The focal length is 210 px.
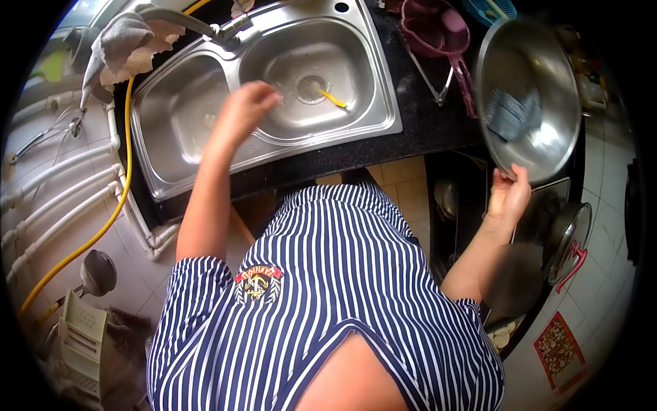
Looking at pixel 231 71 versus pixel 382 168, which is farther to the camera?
pixel 382 168

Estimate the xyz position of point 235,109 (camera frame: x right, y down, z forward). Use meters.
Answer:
(-0.124, -0.151, 0.264)

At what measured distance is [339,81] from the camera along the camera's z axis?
20.10 inches

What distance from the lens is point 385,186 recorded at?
1247 mm

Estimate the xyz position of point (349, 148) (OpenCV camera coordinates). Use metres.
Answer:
(0.066, -0.139, 0.443)

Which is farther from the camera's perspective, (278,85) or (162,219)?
(162,219)

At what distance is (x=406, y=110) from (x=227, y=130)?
35.7 centimetres

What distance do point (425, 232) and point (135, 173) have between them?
63.18 inches

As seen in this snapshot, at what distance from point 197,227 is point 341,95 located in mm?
494

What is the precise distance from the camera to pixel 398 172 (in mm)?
1215

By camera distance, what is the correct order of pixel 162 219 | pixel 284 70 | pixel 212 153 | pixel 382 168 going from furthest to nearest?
pixel 382 168, pixel 162 219, pixel 284 70, pixel 212 153

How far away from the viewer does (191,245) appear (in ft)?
0.94

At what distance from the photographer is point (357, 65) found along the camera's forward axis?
0.46 meters

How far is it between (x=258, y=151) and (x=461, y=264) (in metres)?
0.49

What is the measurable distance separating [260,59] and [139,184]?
1.674 ft

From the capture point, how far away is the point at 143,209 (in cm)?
48.2

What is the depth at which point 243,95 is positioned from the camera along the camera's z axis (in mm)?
262

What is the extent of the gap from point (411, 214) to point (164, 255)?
1371 millimetres

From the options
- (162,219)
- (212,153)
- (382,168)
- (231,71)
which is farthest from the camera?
(382,168)

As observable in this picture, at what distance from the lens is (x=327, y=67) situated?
49.2cm

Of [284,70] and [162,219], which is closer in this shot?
[284,70]

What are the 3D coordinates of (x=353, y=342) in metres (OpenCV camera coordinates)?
(0.028, 0.108, 0.148)

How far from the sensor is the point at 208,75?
1.638ft
